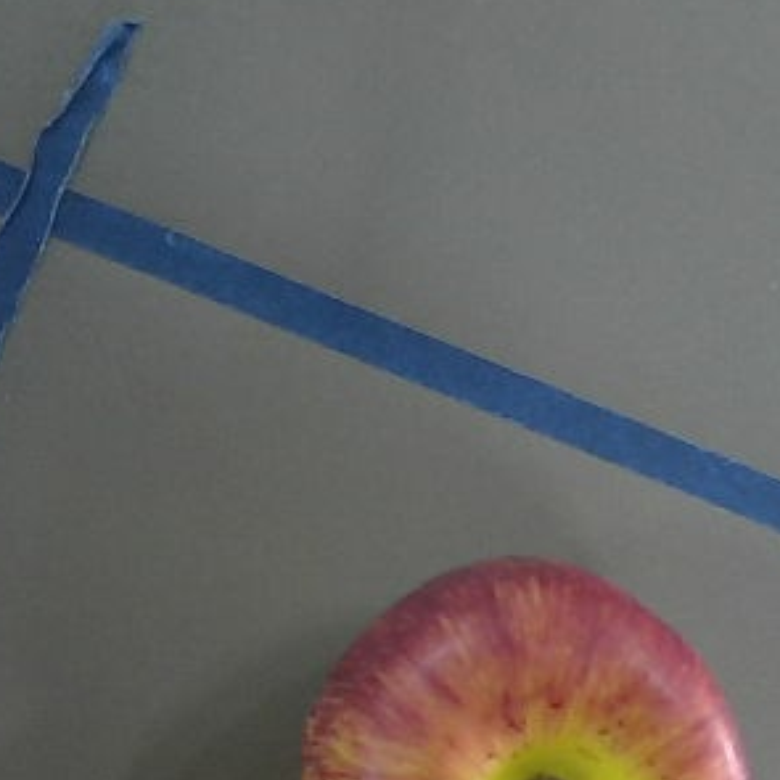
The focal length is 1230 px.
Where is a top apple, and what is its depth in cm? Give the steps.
Pixel: (519, 744)
Opposite edges: (306, 759), (742, 748)
Size in the image = √((742 − 306)² + (759 − 748)²) = 436 px
Actual size ≈ 7.3 cm
Depth = focal length × actual size ÷ size in the image = 1230 × 7.3 ÷ 436 = 20.6 cm
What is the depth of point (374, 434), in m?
0.240
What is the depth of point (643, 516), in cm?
24.4
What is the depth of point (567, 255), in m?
0.245
